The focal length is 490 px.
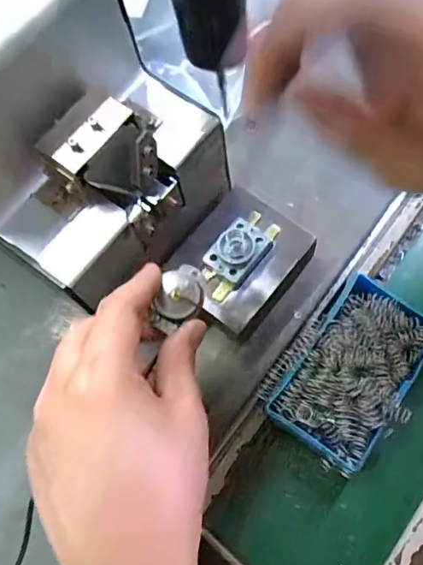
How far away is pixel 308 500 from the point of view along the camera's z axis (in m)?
0.307

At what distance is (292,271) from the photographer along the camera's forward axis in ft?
1.008

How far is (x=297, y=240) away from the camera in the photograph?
1.027ft

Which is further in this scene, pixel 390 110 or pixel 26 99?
pixel 26 99

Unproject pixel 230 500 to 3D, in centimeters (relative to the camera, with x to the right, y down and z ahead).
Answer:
(1.3, 14.4, 31.3)

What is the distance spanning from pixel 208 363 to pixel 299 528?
12.4 centimetres

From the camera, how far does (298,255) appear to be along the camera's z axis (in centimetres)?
30.9

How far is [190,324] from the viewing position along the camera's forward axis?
0.821ft

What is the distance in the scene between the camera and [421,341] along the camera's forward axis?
1.013ft

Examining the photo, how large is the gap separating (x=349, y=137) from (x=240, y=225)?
12.6cm

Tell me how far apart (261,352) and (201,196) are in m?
0.104

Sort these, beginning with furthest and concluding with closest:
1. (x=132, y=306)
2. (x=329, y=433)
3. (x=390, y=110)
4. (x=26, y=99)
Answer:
(x=329, y=433), (x=26, y=99), (x=132, y=306), (x=390, y=110)

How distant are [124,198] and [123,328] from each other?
0.270ft

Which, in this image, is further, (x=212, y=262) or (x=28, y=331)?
(x=28, y=331)

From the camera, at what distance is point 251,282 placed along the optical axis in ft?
1.001

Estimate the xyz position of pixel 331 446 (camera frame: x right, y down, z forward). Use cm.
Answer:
(7.6, 10.3, 29.5)

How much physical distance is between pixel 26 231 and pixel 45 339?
0.084 metres

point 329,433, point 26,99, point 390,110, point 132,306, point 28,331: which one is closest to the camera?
point 390,110

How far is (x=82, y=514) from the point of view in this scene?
18.3 centimetres

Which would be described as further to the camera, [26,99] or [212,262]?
[212,262]

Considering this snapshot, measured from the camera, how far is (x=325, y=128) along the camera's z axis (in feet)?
0.613

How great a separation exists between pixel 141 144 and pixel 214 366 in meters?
0.139

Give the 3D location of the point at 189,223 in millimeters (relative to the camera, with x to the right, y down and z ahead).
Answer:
(-12, -35, 306)
